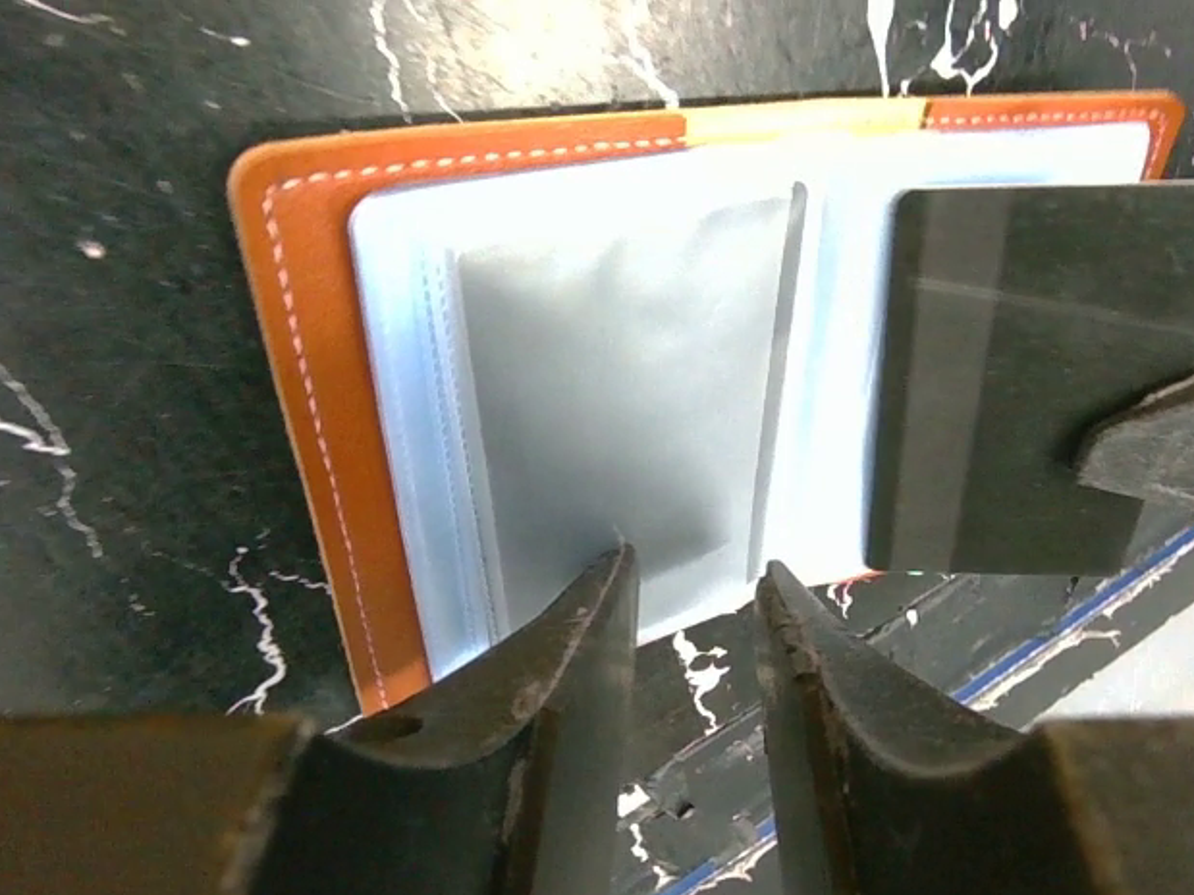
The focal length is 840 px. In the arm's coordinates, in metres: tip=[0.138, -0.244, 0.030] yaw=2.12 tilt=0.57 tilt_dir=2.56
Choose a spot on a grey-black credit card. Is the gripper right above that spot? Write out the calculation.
Grey-black credit card: pixel (1056, 282)
Spot straight below the gripper: (673, 549)
Offset right in the image ~ 0.064 m
Offset up in the image ~ 0.047 m
Image right, in the arm's axes = (cos(yaw), sin(yaw)) = (cos(2.12), sin(2.12)) = (-0.522, 0.853)
Image up, in the arm's axes = (-sin(yaw), cos(yaw)) = (-0.853, -0.522)
Move = offset right * image right + offset up * image up = 0.064 * (-0.522, 0.853) + 0.047 * (-0.853, -0.522) = (-0.073, 0.030) m
Goal = tip + move = (0.138, -0.244) + (-0.073, 0.030) = (0.065, -0.214) m
Distance to move = sqrt((-0.073)**2 + 0.030**2) = 0.079 m
Lined up (within 0.02 m)? 0.079 >= 0.02, so no
